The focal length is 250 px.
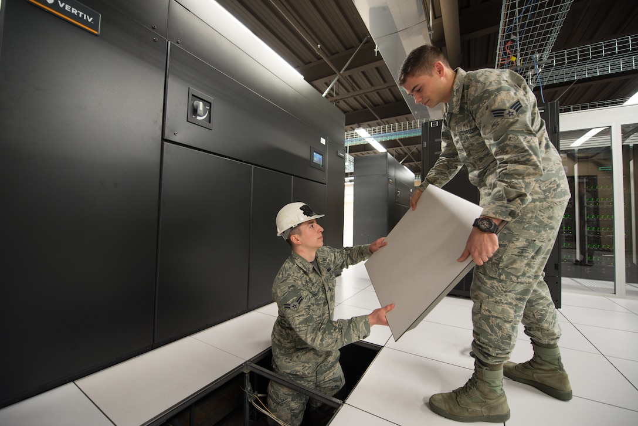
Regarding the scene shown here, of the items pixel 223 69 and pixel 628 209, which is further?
pixel 628 209

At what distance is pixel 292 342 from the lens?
114 cm

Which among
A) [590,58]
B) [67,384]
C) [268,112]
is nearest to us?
[67,384]

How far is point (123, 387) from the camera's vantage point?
3.52ft

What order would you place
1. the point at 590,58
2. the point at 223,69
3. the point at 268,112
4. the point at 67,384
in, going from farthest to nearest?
1. the point at 590,58
2. the point at 268,112
3. the point at 223,69
4. the point at 67,384

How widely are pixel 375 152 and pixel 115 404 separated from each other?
1011 cm

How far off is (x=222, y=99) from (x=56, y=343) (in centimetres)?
161

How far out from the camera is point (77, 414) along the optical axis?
92 cm

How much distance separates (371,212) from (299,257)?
4.01 metres

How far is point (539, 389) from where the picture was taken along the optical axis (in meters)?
1.12

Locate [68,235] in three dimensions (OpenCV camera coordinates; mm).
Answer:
(-1079, 97, 1064)

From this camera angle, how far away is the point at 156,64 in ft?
4.55

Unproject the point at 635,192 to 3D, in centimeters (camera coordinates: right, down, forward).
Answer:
(438, -29, 342)

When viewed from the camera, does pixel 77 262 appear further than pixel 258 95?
No

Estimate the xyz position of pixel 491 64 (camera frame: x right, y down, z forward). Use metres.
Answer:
(2.90, -2.49, 4.16)

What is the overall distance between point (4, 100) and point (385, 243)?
5.53 feet

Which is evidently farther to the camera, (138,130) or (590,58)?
(590,58)

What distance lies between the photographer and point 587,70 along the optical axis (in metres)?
3.39

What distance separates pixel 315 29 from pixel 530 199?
378 centimetres

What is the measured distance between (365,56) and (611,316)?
4.22 m

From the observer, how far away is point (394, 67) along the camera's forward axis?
3.36 m

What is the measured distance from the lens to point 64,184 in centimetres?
106

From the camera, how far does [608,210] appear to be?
3.61 metres
